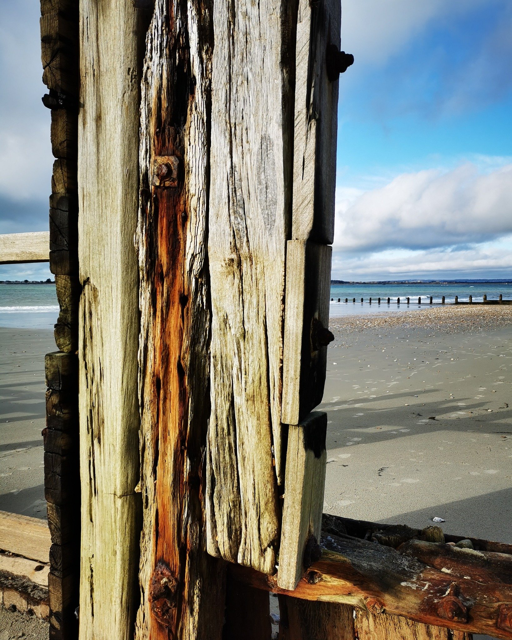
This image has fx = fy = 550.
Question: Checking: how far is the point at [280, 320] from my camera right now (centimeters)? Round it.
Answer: Roughly 68 centimeters.

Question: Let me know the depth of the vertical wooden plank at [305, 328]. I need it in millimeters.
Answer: Close to 673 millimeters.

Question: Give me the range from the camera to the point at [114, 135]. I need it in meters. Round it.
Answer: Around 0.76 meters.

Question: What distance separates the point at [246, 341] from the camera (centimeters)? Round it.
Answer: Roughly 71 centimeters from the viewpoint.

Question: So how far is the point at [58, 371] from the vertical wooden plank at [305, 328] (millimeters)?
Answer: Somewhere around 388 millimeters.

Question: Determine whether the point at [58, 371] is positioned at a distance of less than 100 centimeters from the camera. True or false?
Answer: true

